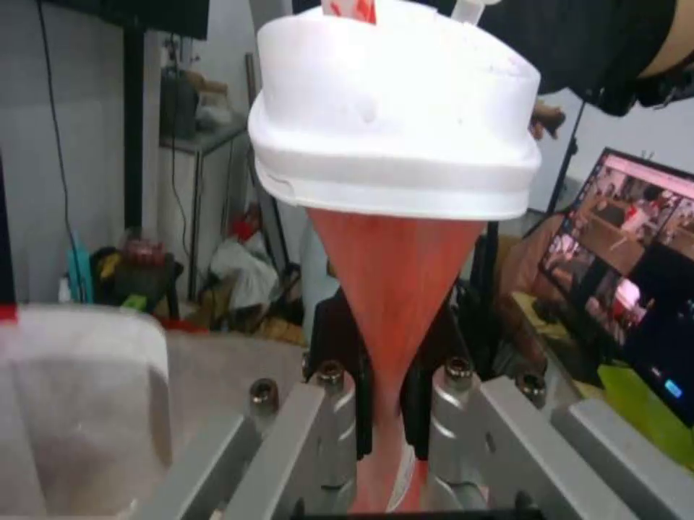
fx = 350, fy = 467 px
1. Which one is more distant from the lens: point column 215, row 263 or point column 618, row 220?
Of point column 215, row 263 and point column 618, row 220, the camera is farther from point column 215, row 263.
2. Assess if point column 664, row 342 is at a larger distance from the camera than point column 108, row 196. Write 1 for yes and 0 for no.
0
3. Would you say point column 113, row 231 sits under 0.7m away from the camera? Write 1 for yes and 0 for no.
0
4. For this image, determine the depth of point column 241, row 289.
Along the camera's viewing axis, point column 241, row 289 is 1.829m out.
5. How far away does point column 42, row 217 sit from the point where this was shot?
The range from the camera to point column 42, row 217 is 0.904m.
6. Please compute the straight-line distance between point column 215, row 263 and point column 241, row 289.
Point column 215, row 263 and point column 241, row 289 sit about 0.247m from each other.
